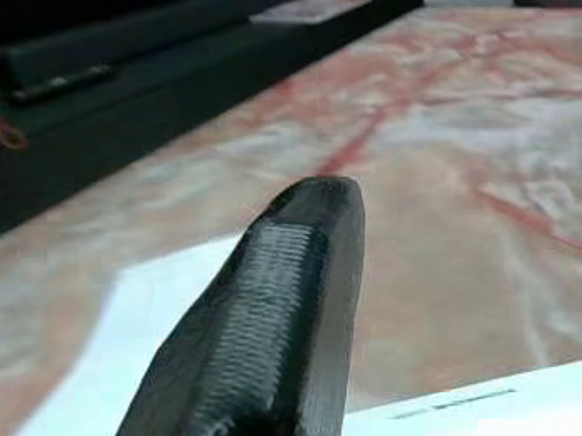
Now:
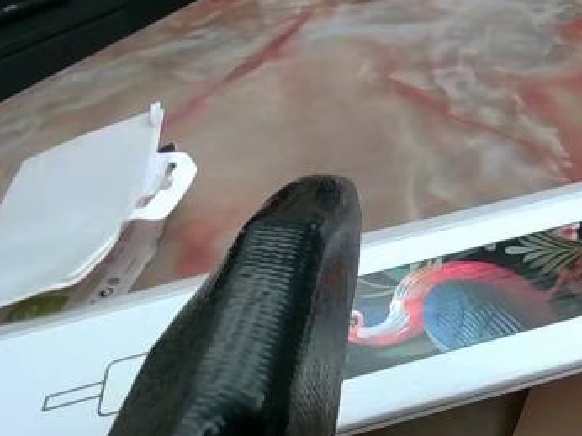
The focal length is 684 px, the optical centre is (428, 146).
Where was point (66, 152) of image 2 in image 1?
[170, 265]
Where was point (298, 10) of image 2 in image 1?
[370, 109]
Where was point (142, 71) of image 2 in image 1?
[220, 168]
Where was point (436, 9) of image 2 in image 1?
[514, 115]
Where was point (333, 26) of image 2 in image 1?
[411, 128]
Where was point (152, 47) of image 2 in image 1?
[227, 142]
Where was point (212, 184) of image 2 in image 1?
hidden
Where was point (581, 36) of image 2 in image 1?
out of view
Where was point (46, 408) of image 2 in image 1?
out of view
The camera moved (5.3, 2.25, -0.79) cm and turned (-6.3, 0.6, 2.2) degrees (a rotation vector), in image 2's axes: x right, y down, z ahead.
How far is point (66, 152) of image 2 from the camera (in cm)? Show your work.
Same point in image 1: (170, 265)
Lens distortion: small
Corrected for the turn = (170, 265) rotated by (6.3, -0.6, -2.2) degrees = (169, 199)
Shift in x = 169 - 66 = 103 px
Pixels from centre = 169 - 428 = -259 px
Depth = (focal length · move right - pixels from centre · move ahead) / shift = (684 · 5.3 - (-259) · (-0.79)) / 103 = (3625.2 - 204.61) / 103 = 3420.59 / 103 = 33.2 cm
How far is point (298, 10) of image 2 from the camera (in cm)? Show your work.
Same point in image 1: (370, 109)
Lens distortion: small
Corrected for the turn = (370, 109) rotated by (6.3, -0.6, -2.2) degrees = (359, 35)
Shift in x = 359 - 298 = 61 px
Pixels from centre = 359 - 428 = -69 px
Depth = (focal length · move right - pixels from centre · move ahead) / shift = (684 · 5.3 - (-69) · (-0.79)) / 61 = (3625.2 - 54.51) / 61 = 3570.69 / 61 = 58.5 cm
